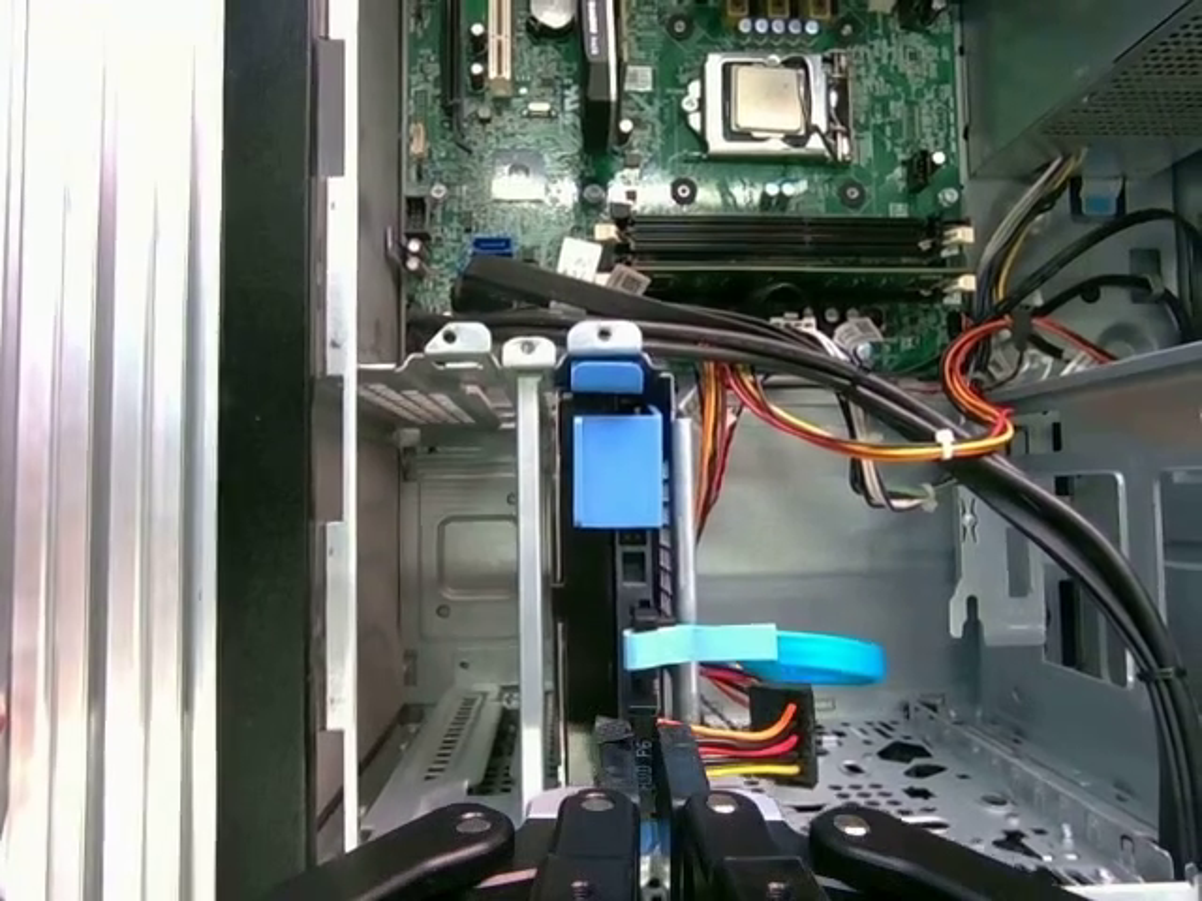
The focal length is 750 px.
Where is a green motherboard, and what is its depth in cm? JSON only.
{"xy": [502, 169], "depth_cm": 31.8}
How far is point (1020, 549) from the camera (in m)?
0.28
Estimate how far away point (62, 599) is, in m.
0.32
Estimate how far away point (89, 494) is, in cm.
31.9
